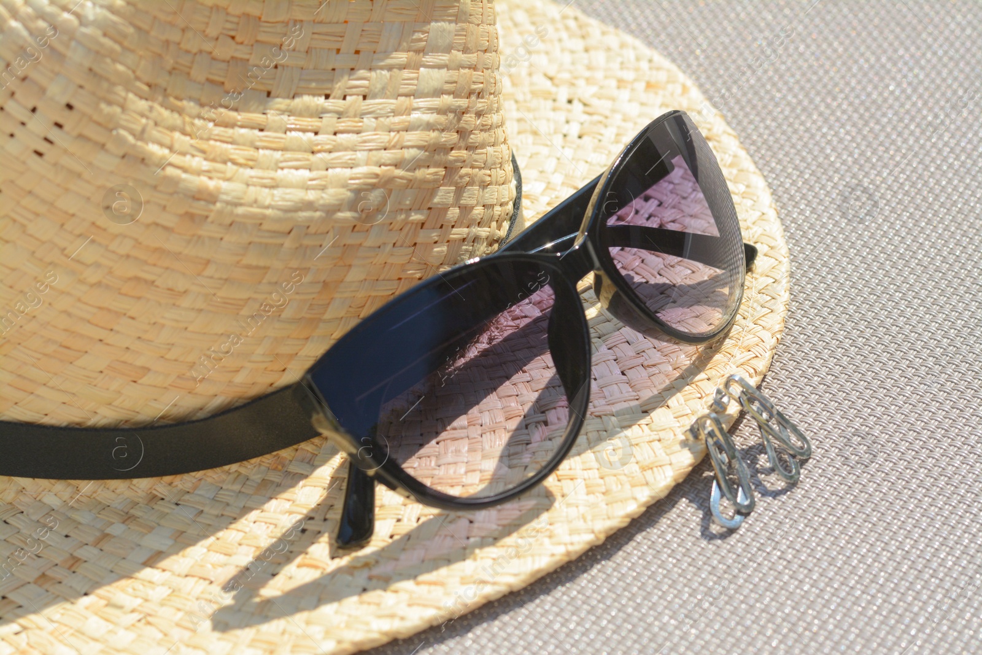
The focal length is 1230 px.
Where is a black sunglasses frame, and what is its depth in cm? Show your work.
Position in the image: (568, 264)
Endpoints: (340, 527), (713, 158)
Apparent size = √((713 - 340)² + (527 - 158)²) = 525 px
Actual size ≈ 13.4 cm
Distance = focal length · actual size / apparent size = 1230 · 13.4 / 525 = 31.4 cm
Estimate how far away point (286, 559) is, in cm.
29.8
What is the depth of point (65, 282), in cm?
27.7
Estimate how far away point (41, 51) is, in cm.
26.7
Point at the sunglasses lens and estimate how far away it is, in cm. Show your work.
Position in the image: (480, 387)
Endpoints: (447, 493), (521, 265)
Apparent size = √((521 - 447)² + (493 - 265)²) = 240 px
Actual size ≈ 6.0 cm
Distance = focal length · actual size / apparent size = 1230 · 6.0 / 240 = 30.8 cm
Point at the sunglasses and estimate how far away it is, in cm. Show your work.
Position in the image: (528, 331)
Endpoints: (339, 531), (724, 182)
Apparent size = √((724 - 339)² + (531 - 182)²) = 520 px
Actual size ≈ 13.2 cm
Distance = focal length · actual size / apparent size = 1230 · 13.2 / 520 = 31.2 cm
